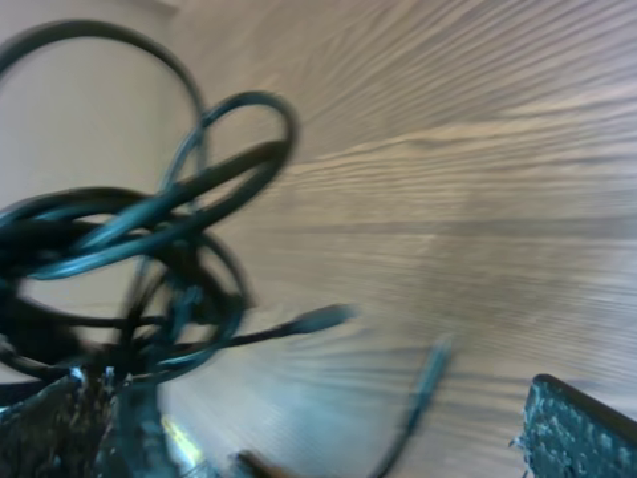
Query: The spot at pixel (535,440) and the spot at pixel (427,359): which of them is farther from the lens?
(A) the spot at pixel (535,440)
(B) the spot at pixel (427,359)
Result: (B)
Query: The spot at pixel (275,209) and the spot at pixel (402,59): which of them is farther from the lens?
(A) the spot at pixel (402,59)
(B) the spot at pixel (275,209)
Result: (B)
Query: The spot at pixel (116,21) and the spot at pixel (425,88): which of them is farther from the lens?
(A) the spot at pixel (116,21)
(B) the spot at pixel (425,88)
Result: (A)
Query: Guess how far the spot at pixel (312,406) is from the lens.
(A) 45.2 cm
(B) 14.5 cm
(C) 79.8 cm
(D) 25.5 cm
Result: (A)
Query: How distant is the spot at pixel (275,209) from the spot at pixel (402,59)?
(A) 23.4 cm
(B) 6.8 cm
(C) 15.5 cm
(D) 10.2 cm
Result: (A)
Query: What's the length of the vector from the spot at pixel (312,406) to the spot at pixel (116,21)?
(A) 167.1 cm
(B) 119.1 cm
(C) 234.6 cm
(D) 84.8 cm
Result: (D)
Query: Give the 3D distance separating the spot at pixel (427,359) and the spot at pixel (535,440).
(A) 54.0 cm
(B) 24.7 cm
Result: (B)
